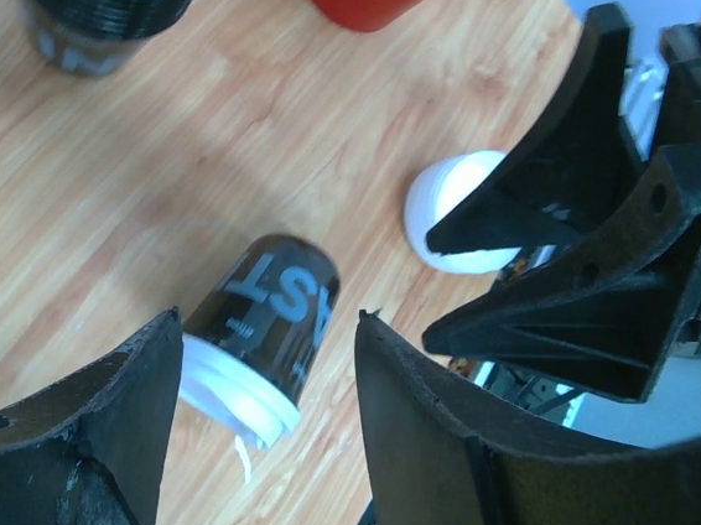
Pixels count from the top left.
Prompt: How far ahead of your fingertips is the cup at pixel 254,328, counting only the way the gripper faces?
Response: around 6.9 cm

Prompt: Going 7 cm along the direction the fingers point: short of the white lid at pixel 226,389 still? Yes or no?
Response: no

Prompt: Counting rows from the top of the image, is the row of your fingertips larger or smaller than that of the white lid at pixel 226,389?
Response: smaller

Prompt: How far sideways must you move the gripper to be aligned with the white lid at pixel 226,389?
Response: left: 2.3 cm

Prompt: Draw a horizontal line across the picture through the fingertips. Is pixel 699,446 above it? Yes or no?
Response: no

